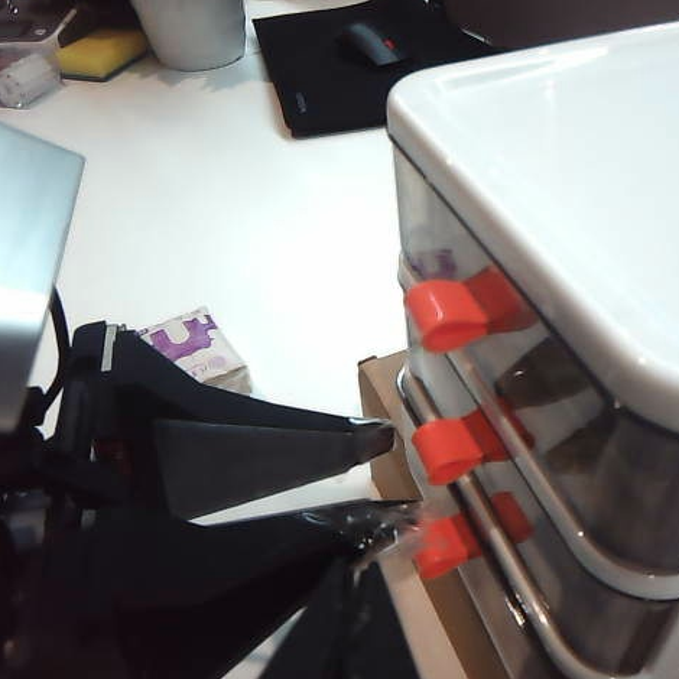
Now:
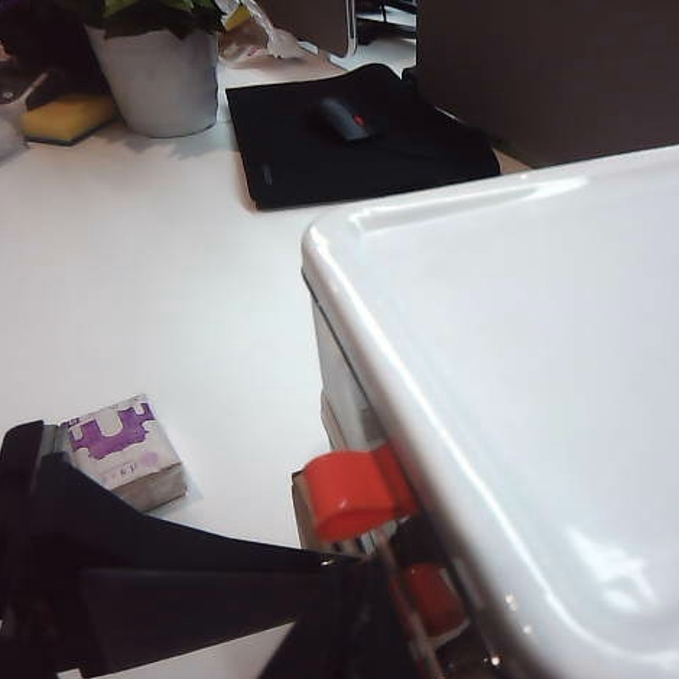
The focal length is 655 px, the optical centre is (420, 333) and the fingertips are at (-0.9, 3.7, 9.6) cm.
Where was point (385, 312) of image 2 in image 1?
[469, 154]
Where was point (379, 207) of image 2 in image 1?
[452, 73]
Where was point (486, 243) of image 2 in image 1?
[555, 95]
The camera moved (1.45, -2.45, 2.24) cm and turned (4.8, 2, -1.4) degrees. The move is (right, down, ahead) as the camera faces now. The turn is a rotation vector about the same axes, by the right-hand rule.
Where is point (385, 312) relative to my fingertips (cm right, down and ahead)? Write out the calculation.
In image 1: (469, 154)
Lens distortion: small
With the camera's turn undone = (469, 154) rotated by (-4.8, -2, 1.4) degrees = (449, 213)
Disparity in y = 213 - 312 = -99 px
Pixels from centre = 213 - 333 = -120 px
Depth = (focal length * move down - pixels from centre * move ahead) / disparity = (655 * (-2.45) - (-120) * 2.24) / (-99) = (-1604.75 - (-268.8)) / (-99) = -1335.95 / (-99) = 13.5 cm
Right of the camera = (x - centre x) * depth / focal length = (385 - 420) * 13.5 / 655 = -0.7 cm
Down from the camera = (y - centre y) * depth / focal length = (312 - 333) * 13.5 / 655 = -0.4 cm
From the fingertips = (right, down, depth) - fingertips = (-0.7, -0.4, 13.5) - (-0.9, 3.7, 9.6) = (0.2, -4.1, 3.9) cm
If I closed now, would that point be between the fingertips? no
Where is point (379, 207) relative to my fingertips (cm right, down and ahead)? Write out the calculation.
In image 1: (452, 73)
Lens distortion: small
With the camera's turn undone = (452, 73) rotated by (-4.8, -2, 1.4) degrees = (434, 135)
Disparity in y = 135 - 207 = -72 px
Pixels from centre = 135 - 333 = -198 px
Depth = (focal length * move down - pixels from centre * move ahead) / disparity = (655 * (-2.45) - (-198) * 2.24) / (-72) = (-1604.75 - (-443.52)) / (-72) = -1161.23 / (-72) = 16.1 cm
Right of the camera = (x - centre x) * depth / focal length = (379 - 420) * 16.1 / 655 = -1.0 cm
Down from the camera = (y - centre y) * depth / focal length = (207 - 333) * 16.1 / 655 = -3.1 cm
From the fingertips = (right, down, depth) - fingertips = (-1.0, -3.1, 16.1) - (-0.9, 3.7, 9.6) = (-0.1, -6.8, 6.5) cm
If I closed now, would that point be between the fingertips? no
